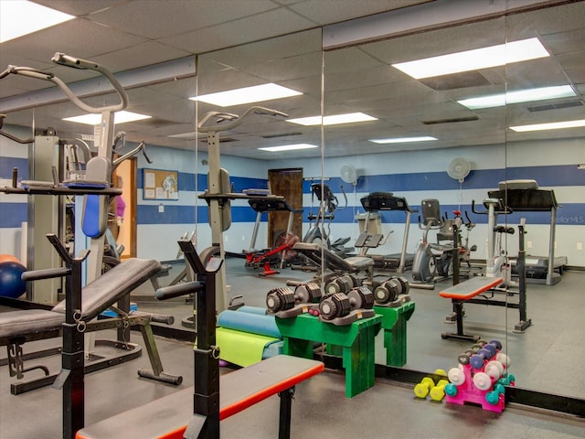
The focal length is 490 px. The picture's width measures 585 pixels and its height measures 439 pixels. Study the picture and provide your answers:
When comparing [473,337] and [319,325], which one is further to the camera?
[473,337]

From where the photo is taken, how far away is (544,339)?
426 cm

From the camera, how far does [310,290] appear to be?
368cm

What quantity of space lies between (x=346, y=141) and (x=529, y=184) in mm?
1685

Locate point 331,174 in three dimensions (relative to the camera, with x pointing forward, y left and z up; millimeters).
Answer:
(4363, -348, 405)

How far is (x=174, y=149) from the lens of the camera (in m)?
6.81

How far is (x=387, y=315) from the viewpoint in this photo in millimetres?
3449

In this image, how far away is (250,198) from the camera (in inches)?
155

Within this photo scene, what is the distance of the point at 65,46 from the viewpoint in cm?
424

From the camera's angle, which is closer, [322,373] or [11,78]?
[322,373]

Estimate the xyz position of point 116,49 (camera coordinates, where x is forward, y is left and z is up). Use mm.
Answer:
(4324, 1562, 1505)

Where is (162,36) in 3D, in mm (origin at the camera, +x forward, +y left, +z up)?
(3957, 1058, 1489)

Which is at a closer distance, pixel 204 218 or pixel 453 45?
pixel 453 45

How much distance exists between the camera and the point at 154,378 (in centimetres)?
342

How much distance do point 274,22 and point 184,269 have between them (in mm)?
3185

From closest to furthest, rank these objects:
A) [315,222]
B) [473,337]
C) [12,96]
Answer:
[473,337] → [315,222] → [12,96]

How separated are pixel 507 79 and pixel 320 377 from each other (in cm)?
242

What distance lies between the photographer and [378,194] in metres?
4.64

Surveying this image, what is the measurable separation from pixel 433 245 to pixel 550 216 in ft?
5.13

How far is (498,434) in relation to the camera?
256 cm

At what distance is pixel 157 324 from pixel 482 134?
11.3 feet

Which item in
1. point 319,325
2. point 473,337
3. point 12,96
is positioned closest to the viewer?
point 319,325

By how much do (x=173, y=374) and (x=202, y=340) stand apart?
7.28 ft
